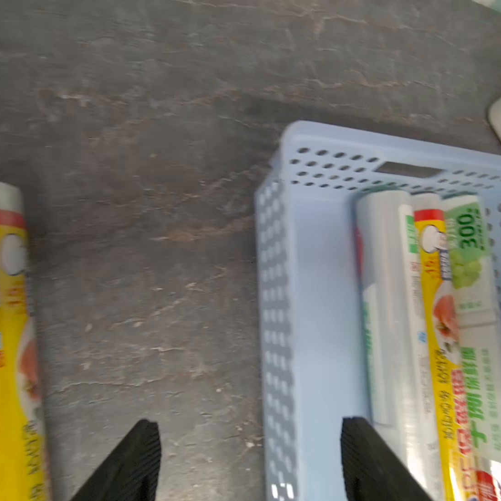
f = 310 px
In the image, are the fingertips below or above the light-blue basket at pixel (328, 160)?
below
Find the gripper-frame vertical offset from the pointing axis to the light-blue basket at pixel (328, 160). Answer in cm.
up: 5.1 centimeters
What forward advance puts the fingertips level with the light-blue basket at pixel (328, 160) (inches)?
about 7.0 inches
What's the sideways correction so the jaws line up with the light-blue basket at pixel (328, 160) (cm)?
right: 6.3 centimeters
